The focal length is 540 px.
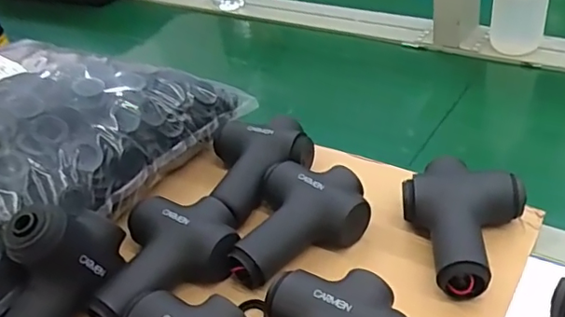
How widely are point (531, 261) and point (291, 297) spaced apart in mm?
220

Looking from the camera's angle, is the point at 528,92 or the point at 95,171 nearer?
the point at 95,171

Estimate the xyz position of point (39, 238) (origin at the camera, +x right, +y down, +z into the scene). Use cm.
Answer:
(-17.9, 5.9, 41.7)

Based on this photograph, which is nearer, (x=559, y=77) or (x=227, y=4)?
(x=559, y=77)

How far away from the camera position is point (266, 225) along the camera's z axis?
1.581ft

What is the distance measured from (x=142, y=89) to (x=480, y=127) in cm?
50.8

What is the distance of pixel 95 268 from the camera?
0.455 meters

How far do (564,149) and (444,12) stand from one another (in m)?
0.267

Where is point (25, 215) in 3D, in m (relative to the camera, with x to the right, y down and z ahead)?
(-0.190, 0.043, 0.421)

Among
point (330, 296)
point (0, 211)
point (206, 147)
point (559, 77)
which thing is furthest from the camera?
point (559, 77)

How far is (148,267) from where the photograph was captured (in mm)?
463

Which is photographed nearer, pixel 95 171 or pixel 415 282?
pixel 415 282

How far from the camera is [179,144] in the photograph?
58.8cm

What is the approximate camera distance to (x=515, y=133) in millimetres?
803

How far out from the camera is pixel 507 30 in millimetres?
741

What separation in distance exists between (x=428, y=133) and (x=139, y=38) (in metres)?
0.857

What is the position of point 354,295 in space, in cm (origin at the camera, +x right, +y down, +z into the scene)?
(5.4, 10.2, 39.8)

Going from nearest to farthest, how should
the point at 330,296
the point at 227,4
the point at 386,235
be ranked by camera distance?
the point at 330,296, the point at 386,235, the point at 227,4

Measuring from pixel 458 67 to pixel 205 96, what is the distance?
39.2 cm

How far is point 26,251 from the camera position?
0.419m

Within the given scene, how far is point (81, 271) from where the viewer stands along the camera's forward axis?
44.8 centimetres

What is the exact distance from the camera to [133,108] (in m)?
0.555

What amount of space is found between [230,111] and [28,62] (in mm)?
211
